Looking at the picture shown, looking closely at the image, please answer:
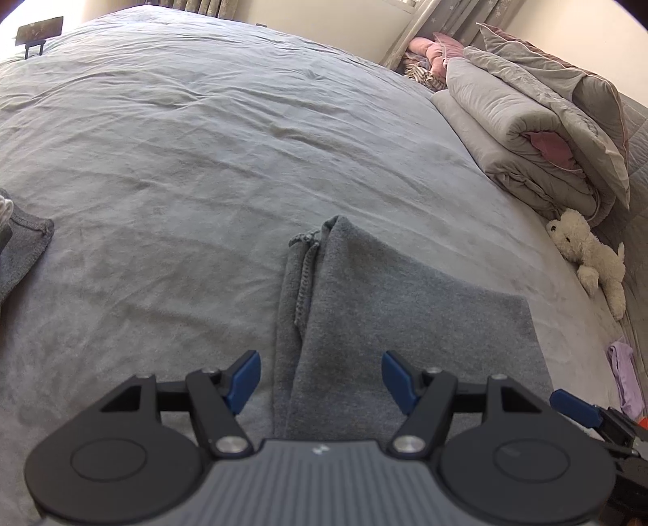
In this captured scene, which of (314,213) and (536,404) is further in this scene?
(314,213)

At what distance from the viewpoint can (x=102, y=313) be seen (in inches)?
6.21

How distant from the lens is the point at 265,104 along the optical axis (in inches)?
16.14

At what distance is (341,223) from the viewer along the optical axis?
22.3 centimetres

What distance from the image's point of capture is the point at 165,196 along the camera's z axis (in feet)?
0.763

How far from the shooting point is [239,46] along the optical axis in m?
0.635

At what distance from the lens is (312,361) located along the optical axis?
16.9cm

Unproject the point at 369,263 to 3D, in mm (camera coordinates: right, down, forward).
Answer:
(39, -17, 231)

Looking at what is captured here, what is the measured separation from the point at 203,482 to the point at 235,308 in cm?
15.7

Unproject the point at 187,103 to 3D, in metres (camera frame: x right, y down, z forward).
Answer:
(-0.187, -0.255, 0.341)

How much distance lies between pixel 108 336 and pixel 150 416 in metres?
0.119

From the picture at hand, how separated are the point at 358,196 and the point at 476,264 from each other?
17.8 centimetres

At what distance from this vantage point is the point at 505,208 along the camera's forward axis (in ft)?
1.738

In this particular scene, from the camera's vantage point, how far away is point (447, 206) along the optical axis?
0.419 meters

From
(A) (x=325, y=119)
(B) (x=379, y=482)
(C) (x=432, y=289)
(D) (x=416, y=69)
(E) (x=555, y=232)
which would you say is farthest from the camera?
(D) (x=416, y=69)

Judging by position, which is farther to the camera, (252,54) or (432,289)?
(252,54)

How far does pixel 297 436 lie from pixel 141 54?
0.765m

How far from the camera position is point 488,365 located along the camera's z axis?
21.5cm

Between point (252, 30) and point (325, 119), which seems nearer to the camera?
point (325, 119)

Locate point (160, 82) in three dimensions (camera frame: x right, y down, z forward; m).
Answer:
(-0.261, -0.333, 0.363)

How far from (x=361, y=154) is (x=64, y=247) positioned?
0.382 meters

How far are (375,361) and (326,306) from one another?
0.154 feet

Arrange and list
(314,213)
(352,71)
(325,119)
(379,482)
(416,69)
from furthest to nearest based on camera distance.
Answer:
1. (416,69)
2. (352,71)
3. (325,119)
4. (314,213)
5. (379,482)
